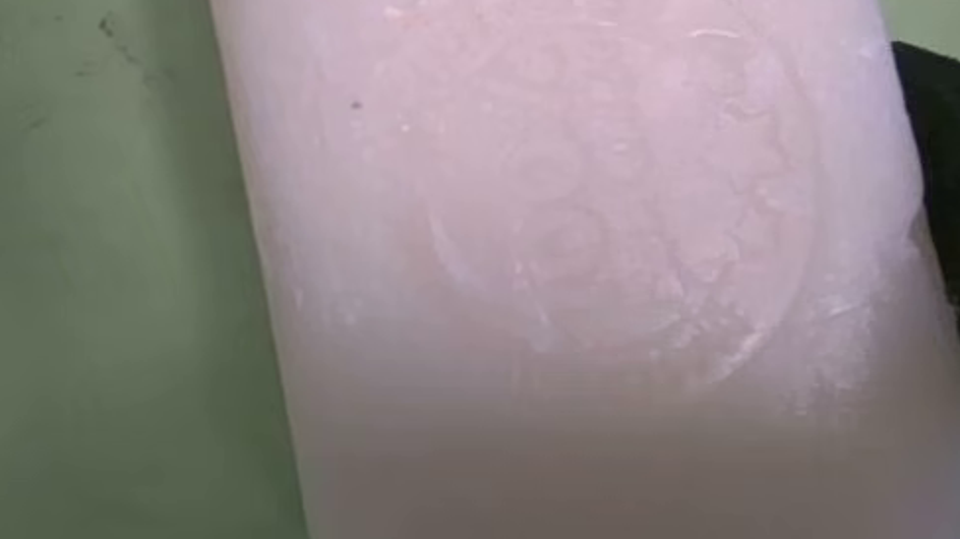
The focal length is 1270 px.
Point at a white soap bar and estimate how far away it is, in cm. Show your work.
Position in the image: (622, 364)
Endpoints: (263, 266), (911, 144)
Size in pixels = √((911 - 263)² + (266 - 144)²) = 659 px
Physical size ≈ 5.8 cm
Depth = focal length · physical size / size in pixels = 1270 · 5.8 / 659 = 11.2 cm
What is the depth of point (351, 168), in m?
0.113
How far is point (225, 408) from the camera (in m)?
0.139
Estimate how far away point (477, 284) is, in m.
0.111
